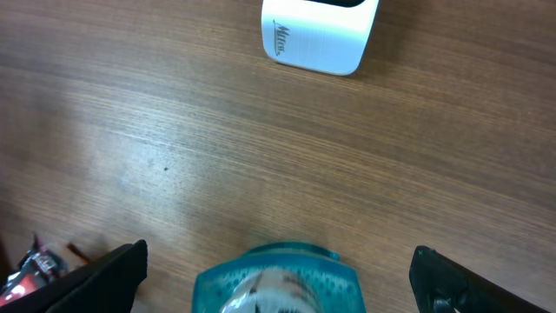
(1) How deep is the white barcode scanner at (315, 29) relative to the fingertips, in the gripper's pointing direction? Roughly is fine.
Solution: 17cm
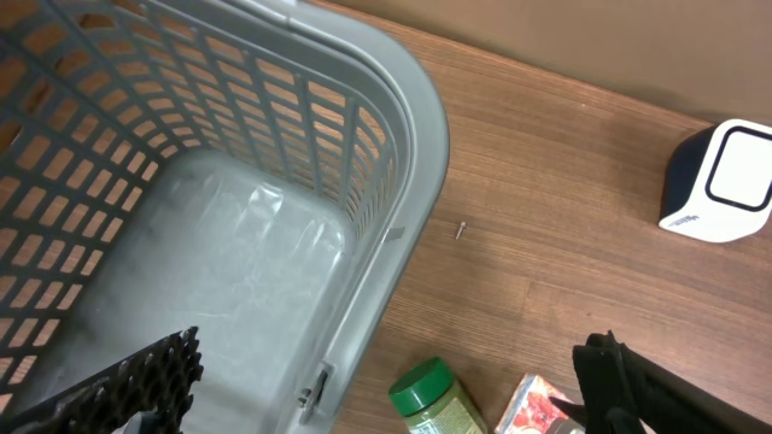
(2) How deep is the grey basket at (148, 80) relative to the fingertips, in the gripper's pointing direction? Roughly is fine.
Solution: 27cm
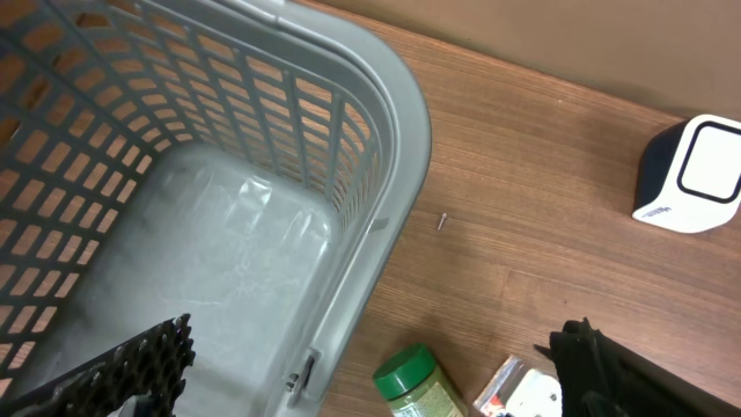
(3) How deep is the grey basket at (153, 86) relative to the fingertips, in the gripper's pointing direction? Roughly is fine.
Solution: 28cm
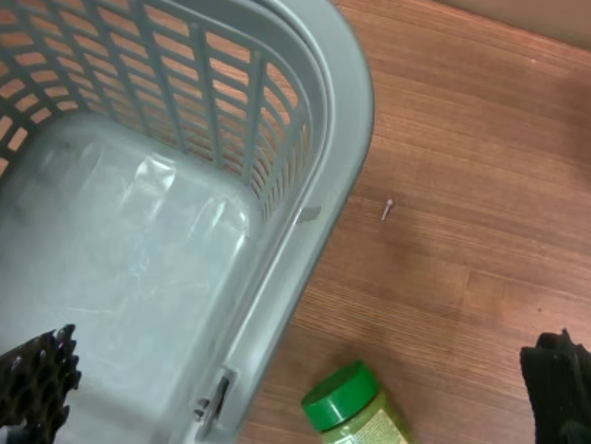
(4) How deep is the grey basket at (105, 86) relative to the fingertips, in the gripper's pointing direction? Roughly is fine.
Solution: 29cm
